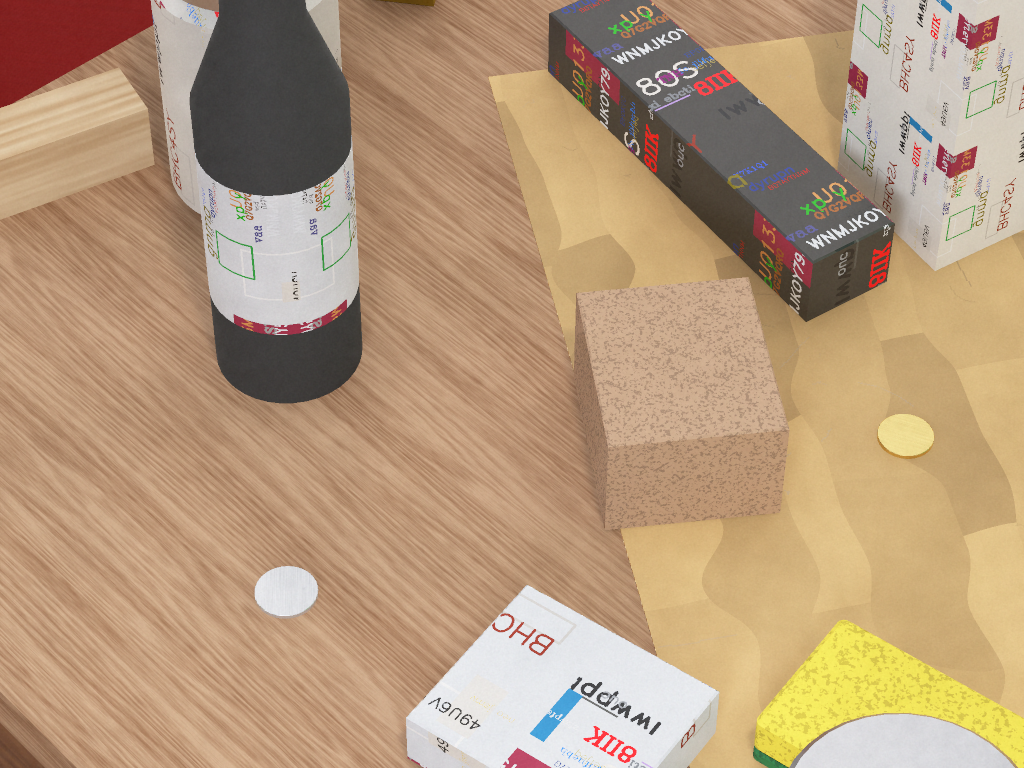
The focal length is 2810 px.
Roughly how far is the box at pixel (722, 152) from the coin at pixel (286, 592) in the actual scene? Approx. 275 mm.
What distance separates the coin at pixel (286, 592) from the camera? Approx. 1067 mm.
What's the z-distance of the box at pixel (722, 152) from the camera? Approx. 1185 mm.
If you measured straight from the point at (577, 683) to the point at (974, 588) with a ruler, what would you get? Approx. 168 mm.
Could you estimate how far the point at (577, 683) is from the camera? Approx. 1007 mm.
